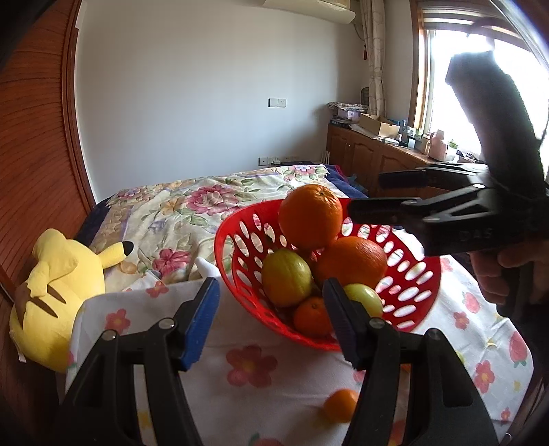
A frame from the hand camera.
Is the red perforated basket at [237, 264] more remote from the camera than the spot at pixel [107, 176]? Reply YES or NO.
NO
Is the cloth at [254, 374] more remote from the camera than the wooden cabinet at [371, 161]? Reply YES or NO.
NO
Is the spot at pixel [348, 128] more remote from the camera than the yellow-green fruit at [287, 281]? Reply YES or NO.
YES
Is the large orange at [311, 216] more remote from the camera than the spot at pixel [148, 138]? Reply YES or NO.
NO
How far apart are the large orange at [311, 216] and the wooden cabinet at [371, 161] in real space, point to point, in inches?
It comes to 64.3 inches.
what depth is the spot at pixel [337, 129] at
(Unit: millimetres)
The camera is 1843 millimetres from the spot at pixel [337, 129].
